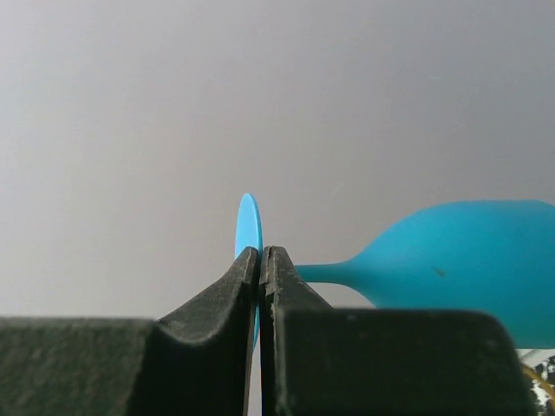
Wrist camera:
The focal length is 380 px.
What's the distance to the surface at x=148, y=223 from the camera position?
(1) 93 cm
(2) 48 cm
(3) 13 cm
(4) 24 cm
2
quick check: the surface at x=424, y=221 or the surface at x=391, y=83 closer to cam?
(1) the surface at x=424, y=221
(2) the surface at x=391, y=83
1
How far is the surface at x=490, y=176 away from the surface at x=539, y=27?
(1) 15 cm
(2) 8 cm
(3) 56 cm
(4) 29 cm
1
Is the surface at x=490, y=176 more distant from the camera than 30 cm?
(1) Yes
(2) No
1
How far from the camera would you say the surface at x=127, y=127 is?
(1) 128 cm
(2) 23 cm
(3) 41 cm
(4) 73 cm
3
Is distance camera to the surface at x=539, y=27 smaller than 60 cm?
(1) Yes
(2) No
1
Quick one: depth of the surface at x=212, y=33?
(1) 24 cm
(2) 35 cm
2
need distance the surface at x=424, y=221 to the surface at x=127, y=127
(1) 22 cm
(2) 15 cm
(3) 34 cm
3
